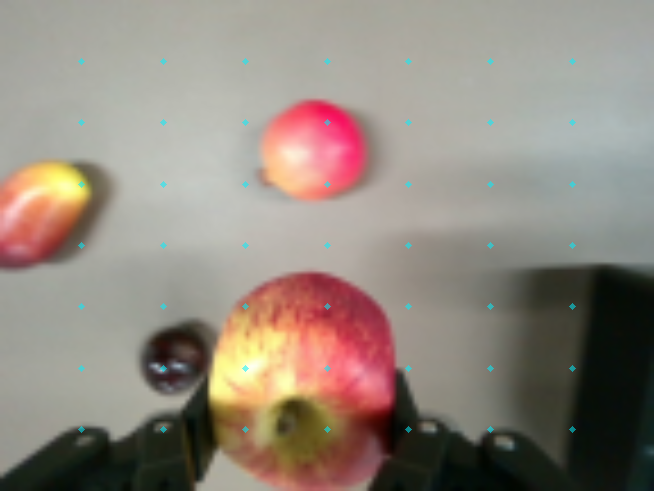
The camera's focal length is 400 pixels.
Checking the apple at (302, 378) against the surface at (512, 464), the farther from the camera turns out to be the apple at (302, 378).
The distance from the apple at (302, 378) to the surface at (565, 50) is 34.0 centimetres.
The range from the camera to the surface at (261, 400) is 11.9 centimetres.
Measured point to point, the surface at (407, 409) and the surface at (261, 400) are 4.7 centimetres apart.
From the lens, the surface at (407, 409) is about 12.7 centimetres away.
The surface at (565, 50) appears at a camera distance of 31.3 centimetres.
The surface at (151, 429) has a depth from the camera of 11.1 centimetres.
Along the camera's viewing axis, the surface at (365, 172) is 34.6 centimetres out.
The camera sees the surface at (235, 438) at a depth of 12.4 centimetres.
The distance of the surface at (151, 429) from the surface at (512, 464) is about 9.6 centimetres.
